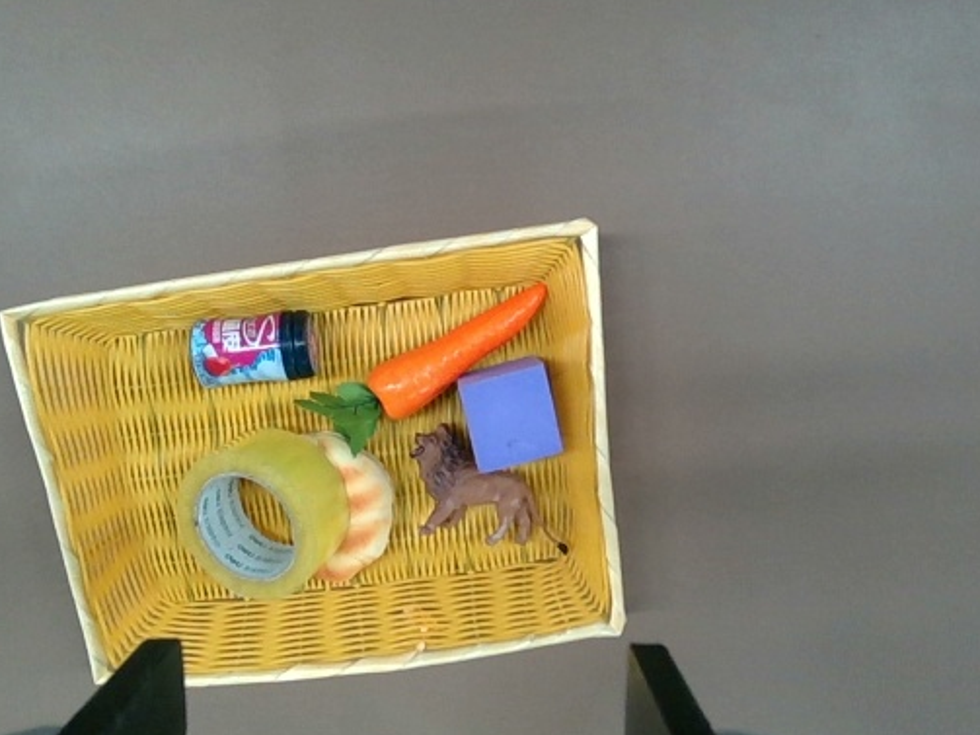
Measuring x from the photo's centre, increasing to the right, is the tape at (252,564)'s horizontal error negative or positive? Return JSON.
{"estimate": "negative"}
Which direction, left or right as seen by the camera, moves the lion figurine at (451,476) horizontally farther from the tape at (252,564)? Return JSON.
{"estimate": "right"}
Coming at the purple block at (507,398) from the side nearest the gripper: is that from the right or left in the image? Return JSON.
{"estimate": "left"}
